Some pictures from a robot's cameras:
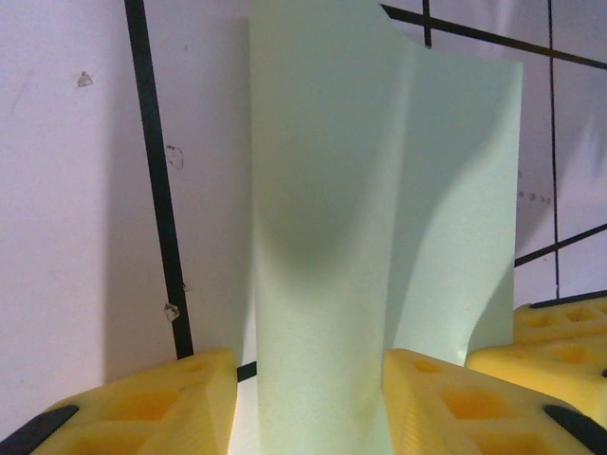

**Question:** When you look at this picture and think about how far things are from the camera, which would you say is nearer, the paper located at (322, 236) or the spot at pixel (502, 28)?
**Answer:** paper located at (322, 236)

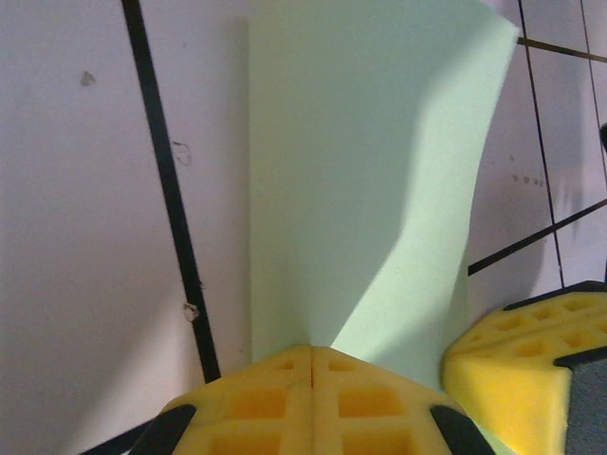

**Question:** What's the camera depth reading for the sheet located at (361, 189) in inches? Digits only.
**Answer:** 4.5

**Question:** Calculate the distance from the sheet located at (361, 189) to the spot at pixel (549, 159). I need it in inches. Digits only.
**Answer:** 6.0

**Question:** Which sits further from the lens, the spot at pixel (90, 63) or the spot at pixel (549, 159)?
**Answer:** spot at pixel (549, 159)

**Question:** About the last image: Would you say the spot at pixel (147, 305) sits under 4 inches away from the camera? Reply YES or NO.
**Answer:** YES

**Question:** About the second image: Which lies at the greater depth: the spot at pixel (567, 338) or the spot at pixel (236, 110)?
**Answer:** spot at pixel (567, 338)

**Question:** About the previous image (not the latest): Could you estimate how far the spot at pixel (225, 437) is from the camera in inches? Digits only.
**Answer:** 3.3

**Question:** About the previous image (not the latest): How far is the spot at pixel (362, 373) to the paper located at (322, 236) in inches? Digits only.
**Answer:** 1.5

